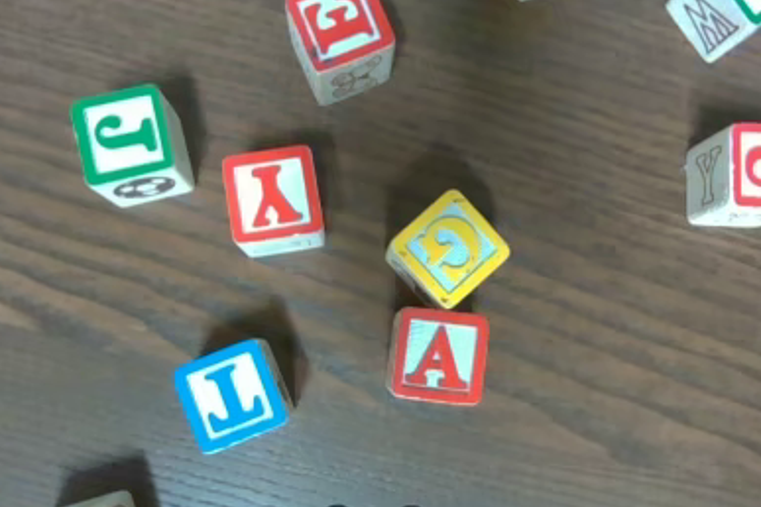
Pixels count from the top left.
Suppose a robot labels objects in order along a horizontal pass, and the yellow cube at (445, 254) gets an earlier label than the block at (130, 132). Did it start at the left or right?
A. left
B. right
B.
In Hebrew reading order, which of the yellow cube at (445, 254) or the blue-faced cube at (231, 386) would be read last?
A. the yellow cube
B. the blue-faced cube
B.
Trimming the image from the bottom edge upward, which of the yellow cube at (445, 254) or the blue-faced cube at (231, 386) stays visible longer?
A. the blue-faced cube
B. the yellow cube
B.
